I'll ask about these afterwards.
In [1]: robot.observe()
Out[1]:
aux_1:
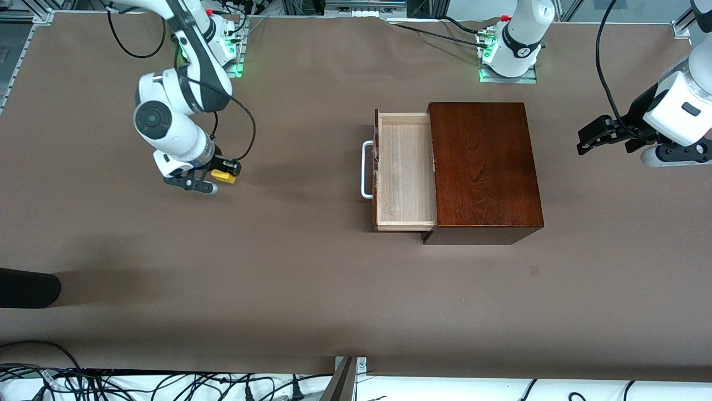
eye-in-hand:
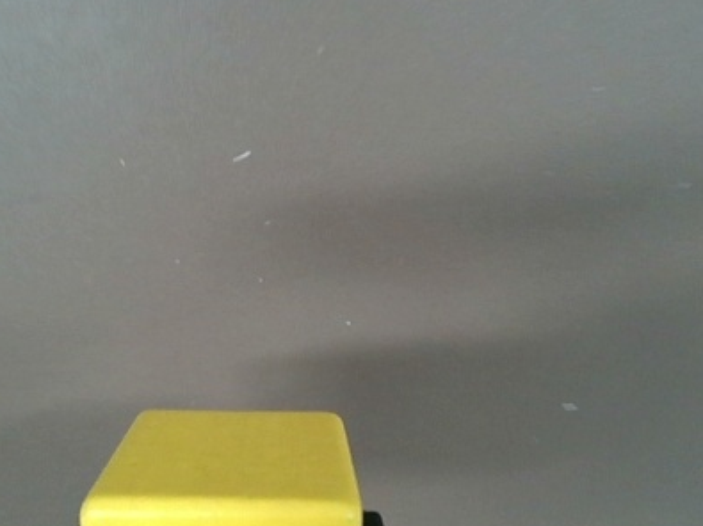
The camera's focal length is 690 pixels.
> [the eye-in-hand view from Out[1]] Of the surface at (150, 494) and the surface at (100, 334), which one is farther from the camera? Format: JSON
{"value": "surface at (100, 334)"}
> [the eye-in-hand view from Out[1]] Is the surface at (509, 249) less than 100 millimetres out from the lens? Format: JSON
{"value": false}
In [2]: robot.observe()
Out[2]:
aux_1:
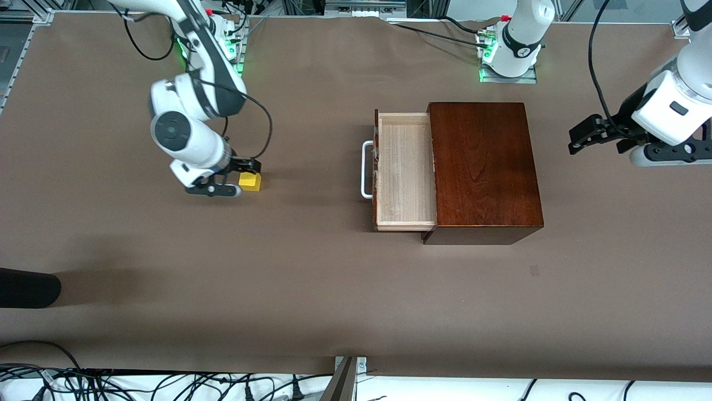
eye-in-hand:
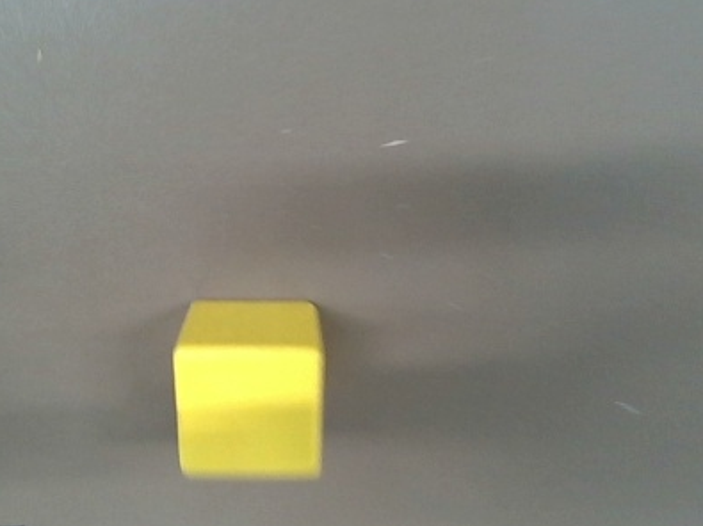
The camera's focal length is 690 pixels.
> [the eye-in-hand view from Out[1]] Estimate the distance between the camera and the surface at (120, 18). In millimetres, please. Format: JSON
{"value_mm": 217}
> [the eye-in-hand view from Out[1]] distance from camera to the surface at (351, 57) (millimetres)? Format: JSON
{"value_mm": 229}
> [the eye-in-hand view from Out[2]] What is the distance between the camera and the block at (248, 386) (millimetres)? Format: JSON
{"value_mm": 222}
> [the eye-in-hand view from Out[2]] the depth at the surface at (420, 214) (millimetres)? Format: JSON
{"value_mm": 264}
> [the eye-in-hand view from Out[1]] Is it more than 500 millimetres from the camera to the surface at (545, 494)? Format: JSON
{"value": false}
